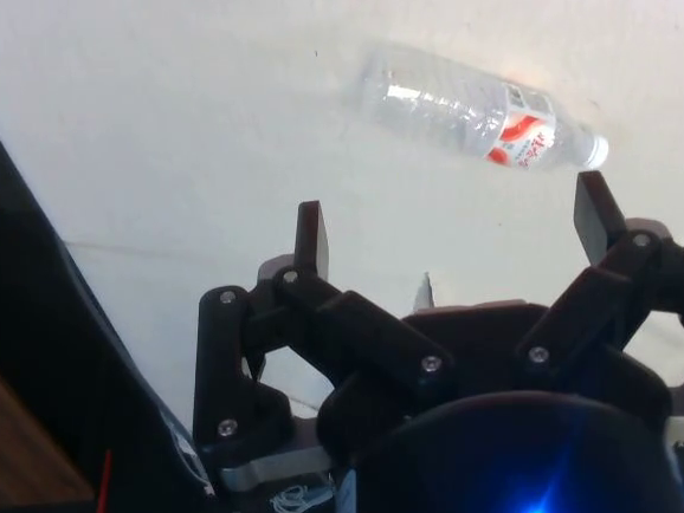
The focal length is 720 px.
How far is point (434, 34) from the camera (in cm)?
59.5
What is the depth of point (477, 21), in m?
0.589
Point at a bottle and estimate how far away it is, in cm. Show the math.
Position in the image: (475, 109)
Edges: (356, 73), (606, 157)
Size in the image = sqrt((606 - 356)**2 + (157 - 73)**2) = 264 px
Physical size ~ 23.7 cm
Distance = focal length * physical size / size in the image = 720 * 23.7 / 264 = 64.6 cm
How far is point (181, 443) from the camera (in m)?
1.091
